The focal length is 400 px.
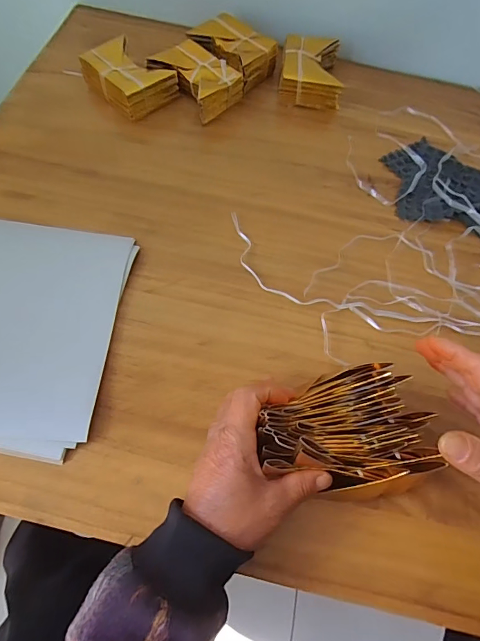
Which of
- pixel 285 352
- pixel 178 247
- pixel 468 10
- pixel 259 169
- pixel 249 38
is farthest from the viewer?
pixel 468 10

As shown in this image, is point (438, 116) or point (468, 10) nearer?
point (438, 116)

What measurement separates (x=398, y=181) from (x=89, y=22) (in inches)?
20.09

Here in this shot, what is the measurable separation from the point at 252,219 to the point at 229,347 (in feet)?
0.517

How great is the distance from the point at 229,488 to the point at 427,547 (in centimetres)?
18.0

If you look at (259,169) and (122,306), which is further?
(259,169)

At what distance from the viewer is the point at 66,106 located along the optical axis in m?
0.520

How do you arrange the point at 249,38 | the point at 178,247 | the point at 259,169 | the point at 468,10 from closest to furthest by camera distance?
1. the point at 178,247
2. the point at 259,169
3. the point at 249,38
4. the point at 468,10

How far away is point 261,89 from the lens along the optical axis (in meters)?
0.557

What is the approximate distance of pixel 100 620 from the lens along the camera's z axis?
23.4 cm

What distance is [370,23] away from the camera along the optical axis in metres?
1.141

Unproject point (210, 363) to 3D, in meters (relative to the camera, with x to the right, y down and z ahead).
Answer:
(-0.027, 0.040, 0.376)

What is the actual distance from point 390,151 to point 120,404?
43.8 cm

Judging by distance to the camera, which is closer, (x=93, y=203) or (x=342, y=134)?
(x=93, y=203)

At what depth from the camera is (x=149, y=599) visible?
235 millimetres

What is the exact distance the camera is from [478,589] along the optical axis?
31.2 cm

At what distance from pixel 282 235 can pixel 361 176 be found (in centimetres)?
13.8

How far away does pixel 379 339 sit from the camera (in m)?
0.395

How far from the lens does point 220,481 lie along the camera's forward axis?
0.892ft

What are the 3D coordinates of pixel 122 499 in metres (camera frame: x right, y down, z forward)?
(-0.093, 0.141, 0.317)

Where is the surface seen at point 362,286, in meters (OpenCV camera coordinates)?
(0.128, -0.035, 0.420)

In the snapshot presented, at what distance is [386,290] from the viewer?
1.353ft

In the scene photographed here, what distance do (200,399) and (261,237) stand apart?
190 mm
